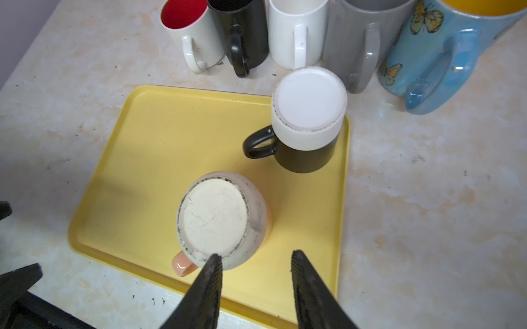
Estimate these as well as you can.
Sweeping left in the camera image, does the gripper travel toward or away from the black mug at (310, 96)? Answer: away from
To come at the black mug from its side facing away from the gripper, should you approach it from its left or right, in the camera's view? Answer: right
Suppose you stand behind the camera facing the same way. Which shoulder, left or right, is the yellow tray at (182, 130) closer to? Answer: left
